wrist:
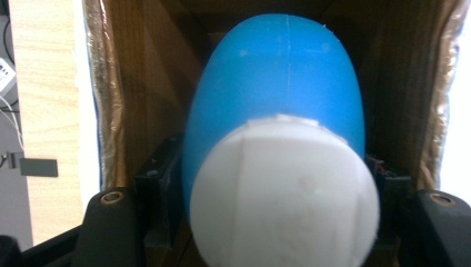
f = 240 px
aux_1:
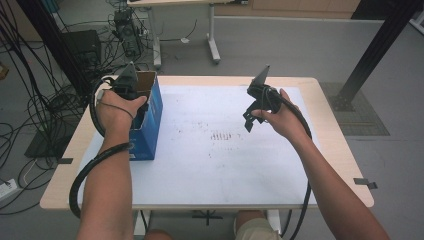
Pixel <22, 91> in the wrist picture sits 10.7 in from the camera.
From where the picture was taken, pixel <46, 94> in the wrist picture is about 10.6 in away.
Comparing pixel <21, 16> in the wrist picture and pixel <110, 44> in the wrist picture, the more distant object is pixel <21, 16> in the wrist picture.
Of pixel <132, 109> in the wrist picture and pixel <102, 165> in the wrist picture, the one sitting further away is pixel <132, 109> in the wrist picture.
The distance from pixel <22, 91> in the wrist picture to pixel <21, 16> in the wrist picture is 3.2 in.
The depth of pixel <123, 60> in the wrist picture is 3.2 in.
